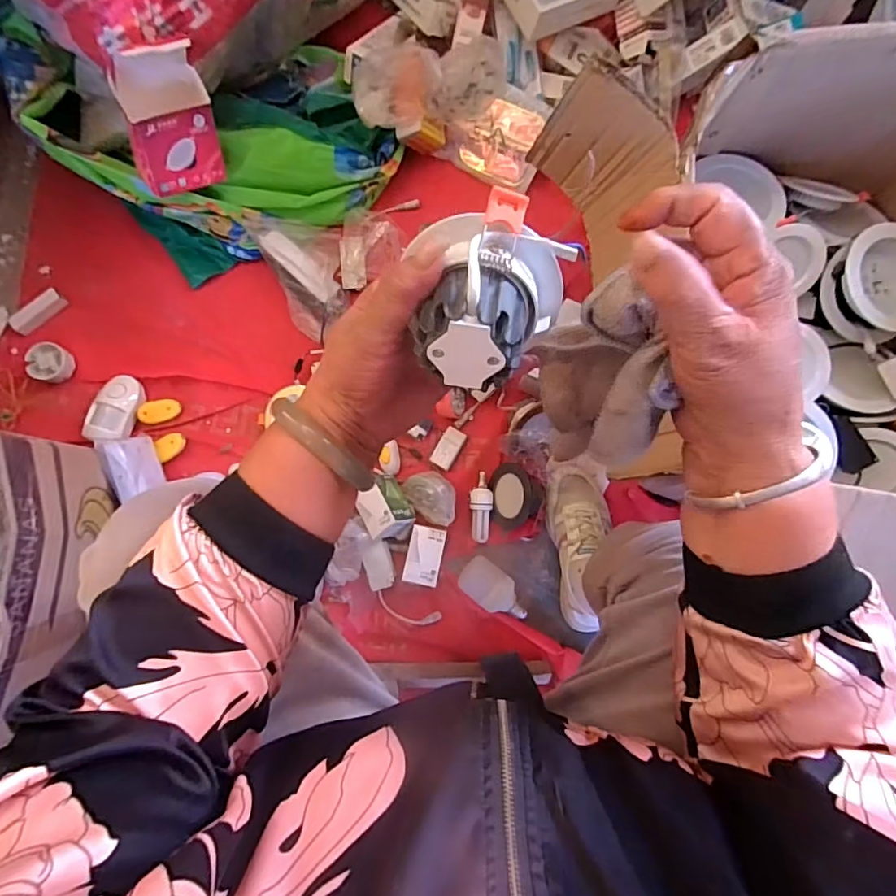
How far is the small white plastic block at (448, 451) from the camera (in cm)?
79.6
